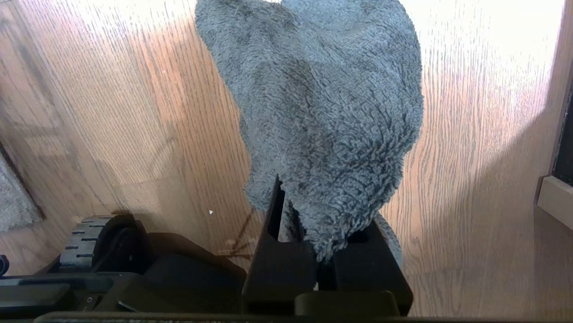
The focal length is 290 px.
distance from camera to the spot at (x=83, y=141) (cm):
47.1
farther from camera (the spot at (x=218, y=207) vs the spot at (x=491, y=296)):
spot at (x=491, y=296)
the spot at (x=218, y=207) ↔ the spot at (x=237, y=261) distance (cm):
12.7
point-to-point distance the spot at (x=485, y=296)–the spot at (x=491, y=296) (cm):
1.7
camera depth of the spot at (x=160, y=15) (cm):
39.9
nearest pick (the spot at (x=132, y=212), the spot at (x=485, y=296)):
spot at (x=132, y=212)
